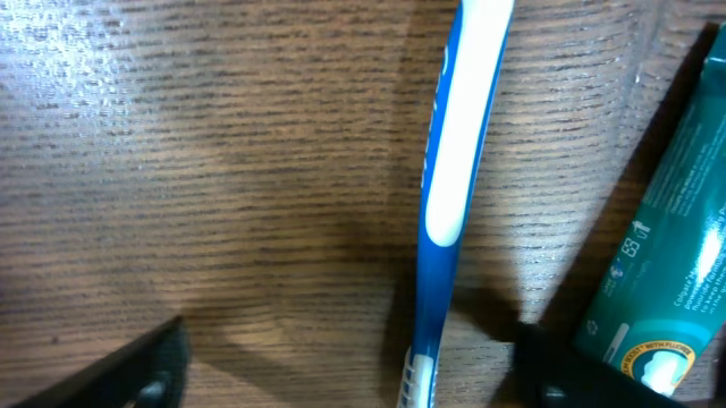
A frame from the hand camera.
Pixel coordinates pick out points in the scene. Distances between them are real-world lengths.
Input: Distance of pixel (499,142) relative to pixel (708,365)?
Output: Close to 9.8 cm.
Input: Estimate depth: pixel (143,306).
Output: Estimated at 8.9 cm.
Input: distance from camera to pixel (61,170)?
Output: Somewhere near 7.4 cm.
